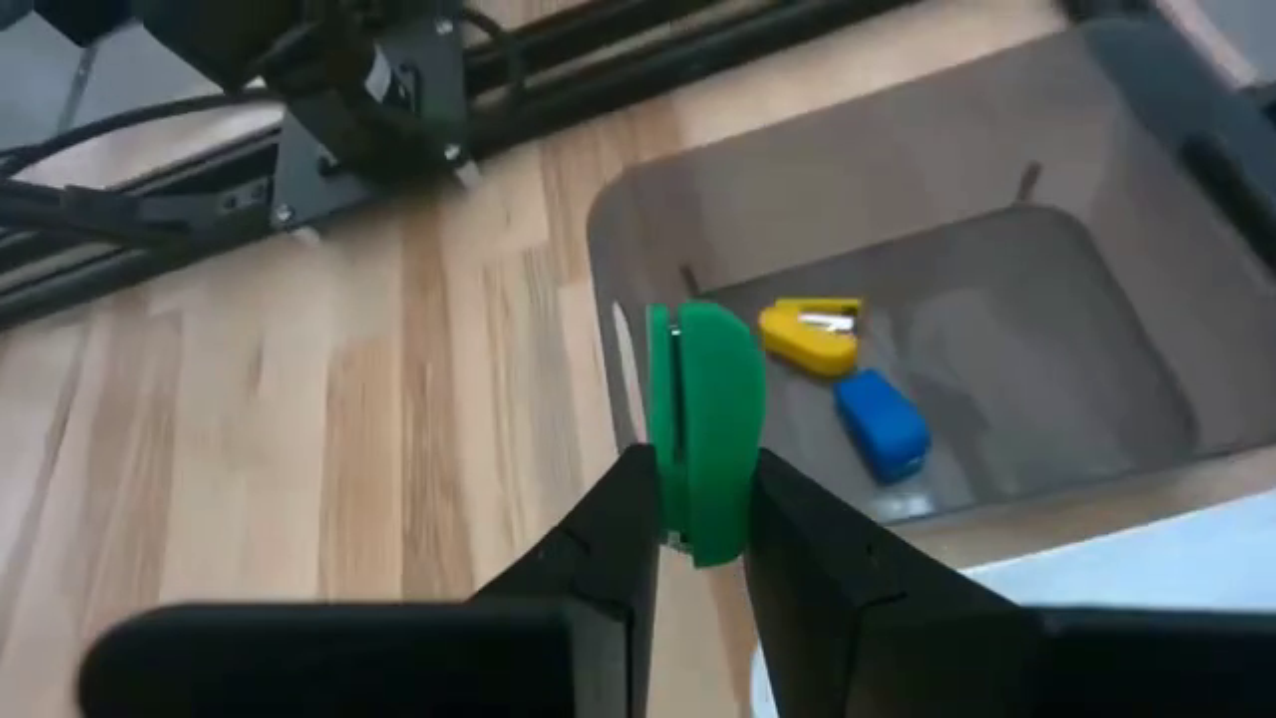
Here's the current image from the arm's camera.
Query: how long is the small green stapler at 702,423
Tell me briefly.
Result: About 1.5 inches, I think.
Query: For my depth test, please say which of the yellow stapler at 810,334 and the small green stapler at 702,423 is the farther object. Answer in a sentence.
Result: That's the yellow stapler.
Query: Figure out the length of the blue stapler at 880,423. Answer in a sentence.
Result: It measures roughly 1.6 inches.
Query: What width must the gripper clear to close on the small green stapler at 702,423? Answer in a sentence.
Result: I'd put it at 0.6 inches.
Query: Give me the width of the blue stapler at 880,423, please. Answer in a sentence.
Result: I'd say 1.0 inches.
